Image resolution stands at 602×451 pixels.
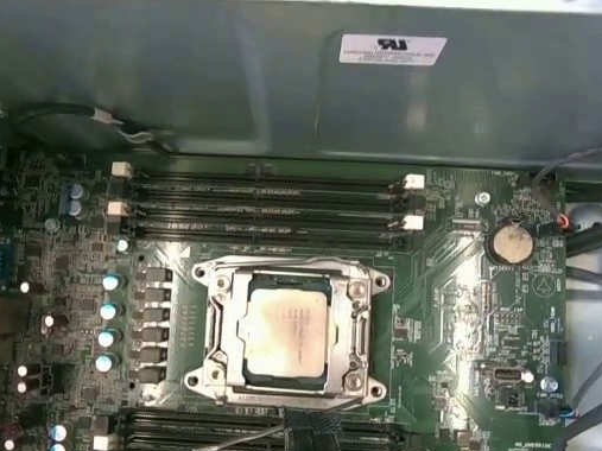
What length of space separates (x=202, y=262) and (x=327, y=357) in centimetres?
8.2

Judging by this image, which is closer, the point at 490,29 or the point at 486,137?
the point at 490,29

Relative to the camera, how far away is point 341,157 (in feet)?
0.833

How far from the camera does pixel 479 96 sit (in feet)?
0.582

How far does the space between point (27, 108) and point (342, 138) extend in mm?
141

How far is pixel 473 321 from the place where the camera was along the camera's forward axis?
0.807 ft

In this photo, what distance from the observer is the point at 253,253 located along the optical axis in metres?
0.249

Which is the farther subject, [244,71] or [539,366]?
[539,366]

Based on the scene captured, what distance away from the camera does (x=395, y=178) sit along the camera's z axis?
0.828ft

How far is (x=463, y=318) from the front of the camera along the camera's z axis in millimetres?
246

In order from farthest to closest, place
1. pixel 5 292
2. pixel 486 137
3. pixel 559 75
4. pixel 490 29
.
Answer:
pixel 5 292
pixel 486 137
pixel 559 75
pixel 490 29

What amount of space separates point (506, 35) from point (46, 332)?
24.3 cm

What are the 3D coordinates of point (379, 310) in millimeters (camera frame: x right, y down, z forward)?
(41, 45, 246)

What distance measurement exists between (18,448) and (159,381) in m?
0.082

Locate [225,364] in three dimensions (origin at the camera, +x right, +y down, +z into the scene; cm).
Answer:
(-3.9, 7.2, 23.7)

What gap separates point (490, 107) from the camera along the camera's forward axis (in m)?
0.185

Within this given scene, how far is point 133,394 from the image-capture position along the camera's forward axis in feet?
0.779

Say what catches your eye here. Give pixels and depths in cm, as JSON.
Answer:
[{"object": "cpu", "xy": [284, 331], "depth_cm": 23.6}]
